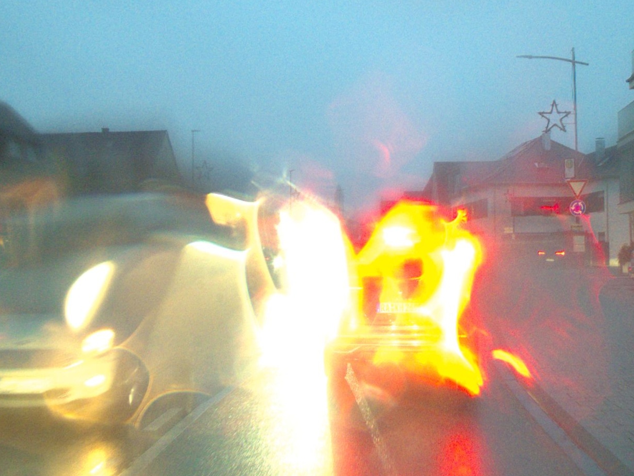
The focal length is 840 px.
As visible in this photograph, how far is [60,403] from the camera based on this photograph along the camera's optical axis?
8.00 metres

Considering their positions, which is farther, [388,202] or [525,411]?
[388,202]

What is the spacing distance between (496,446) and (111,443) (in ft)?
12.1

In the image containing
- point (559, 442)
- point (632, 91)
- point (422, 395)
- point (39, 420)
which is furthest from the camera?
point (632, 91)

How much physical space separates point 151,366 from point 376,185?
293cm

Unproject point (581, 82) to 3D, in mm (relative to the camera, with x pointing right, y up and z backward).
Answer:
(10117, 5667, -31856)

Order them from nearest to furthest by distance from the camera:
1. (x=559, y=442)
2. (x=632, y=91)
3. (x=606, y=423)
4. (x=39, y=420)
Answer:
(x=559, y=442)
(x=606, y=423)
(x=39, y=420)
(x=632, y=91)

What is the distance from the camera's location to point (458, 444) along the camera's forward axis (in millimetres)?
6542

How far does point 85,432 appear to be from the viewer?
7.92 m

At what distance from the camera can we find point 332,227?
9.11 m

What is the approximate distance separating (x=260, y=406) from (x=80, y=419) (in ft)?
5.54

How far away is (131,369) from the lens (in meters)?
8.22

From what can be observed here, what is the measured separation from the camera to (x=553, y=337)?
1343 cm

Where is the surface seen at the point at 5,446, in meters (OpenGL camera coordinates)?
(-2.86, -1.82, -7.87)

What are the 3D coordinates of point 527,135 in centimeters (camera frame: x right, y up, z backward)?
(826, 382, -3266)

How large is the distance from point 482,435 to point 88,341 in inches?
151

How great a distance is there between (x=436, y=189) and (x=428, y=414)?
232 centimetres

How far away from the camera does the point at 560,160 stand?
32.3m

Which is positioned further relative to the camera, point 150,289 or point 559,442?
point 150,289

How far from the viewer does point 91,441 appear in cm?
796

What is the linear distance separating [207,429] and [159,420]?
76cm

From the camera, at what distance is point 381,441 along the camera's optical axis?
879 cm

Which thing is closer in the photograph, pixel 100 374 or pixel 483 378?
pixel 100 374
